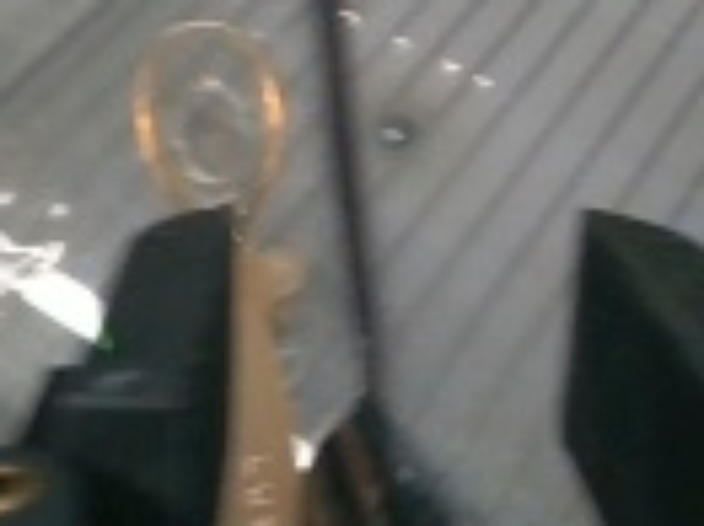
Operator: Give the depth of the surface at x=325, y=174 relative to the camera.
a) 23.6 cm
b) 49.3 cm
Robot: a) 23.6 cm
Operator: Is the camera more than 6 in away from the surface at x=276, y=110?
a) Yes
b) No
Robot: a) Yes
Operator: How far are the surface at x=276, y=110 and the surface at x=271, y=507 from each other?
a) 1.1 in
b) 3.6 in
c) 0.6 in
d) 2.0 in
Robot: b) 3.6 in
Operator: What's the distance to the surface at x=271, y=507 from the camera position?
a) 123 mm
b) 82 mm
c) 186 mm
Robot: c) 186 mm
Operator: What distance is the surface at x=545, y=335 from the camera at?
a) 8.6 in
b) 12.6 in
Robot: a) 8.6 in
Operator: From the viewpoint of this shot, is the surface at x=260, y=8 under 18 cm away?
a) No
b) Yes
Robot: a) No
